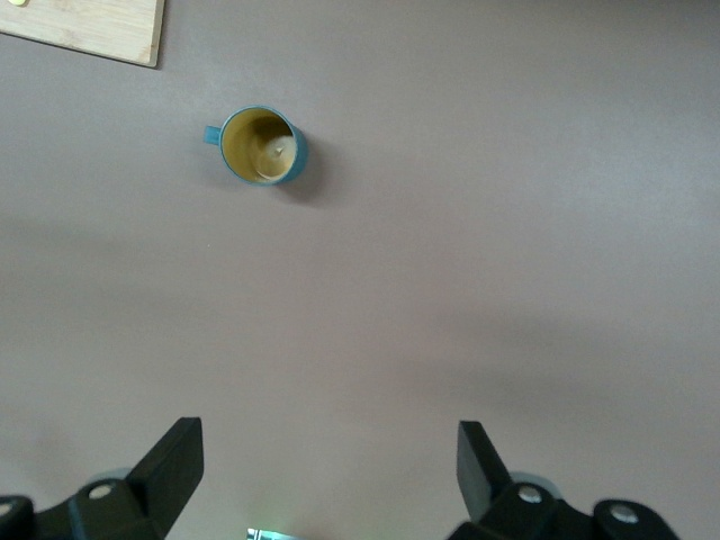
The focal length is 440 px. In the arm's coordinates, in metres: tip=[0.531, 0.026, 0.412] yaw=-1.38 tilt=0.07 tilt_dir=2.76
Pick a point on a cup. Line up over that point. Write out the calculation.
Cup: pixel (263, 149)
Going straight down, the gripper lands at: (363, 262)
Gap right in the picture ≈ -0.123 m
Gap up in the picture ≈ 0.145 m
Picture right, in the arm's axes = (cos(yaw), sin(yaw)) = (cos(-1.38), sin(-1.38)) = (0.190, -0.982)
Picture up, in the arm's axes = (-sin(yaw), cos(yaw)) = (0.982, 0.190)
Move = gap right × picture right + gap up × picture up = -0.123 × (0.190, -0.982) + 0.145 × (0.982, 0.190) = (0.119, 0.148) m
Target = tip + move = (0.531, 0.026) + (0.119, 0.148) = (0.650, 0.174) m
Length of the move = √(0.119² + 0.148²) = 0.190 m
Lined up to begin with (within 0.02 m)? 0.190 ≥ 0.02, so no
